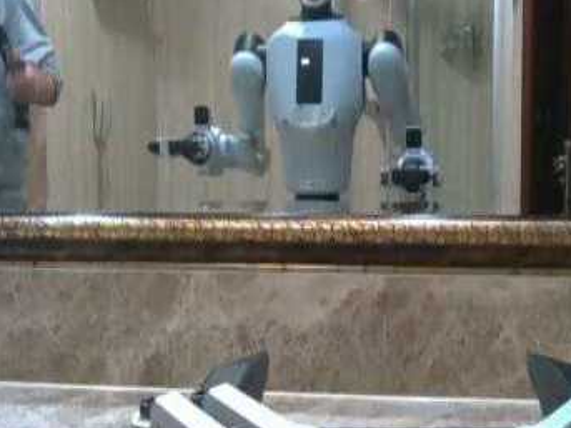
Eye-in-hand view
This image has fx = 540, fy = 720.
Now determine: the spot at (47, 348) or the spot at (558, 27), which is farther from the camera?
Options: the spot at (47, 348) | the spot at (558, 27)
the spot at (558, 27)
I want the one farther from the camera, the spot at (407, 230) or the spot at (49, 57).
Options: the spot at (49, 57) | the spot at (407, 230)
the spot at (49, 57)
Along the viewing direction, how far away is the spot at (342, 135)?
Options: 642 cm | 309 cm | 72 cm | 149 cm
149 cm
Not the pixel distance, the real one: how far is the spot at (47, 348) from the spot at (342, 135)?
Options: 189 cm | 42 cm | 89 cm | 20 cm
89 cm
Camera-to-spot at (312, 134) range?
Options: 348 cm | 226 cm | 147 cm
147 cm
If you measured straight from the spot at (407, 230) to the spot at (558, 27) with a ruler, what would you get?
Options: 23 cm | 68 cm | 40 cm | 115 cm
115 cm
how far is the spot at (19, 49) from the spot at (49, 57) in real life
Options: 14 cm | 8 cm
8 cm
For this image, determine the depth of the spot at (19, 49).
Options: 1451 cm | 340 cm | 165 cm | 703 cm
165 cm
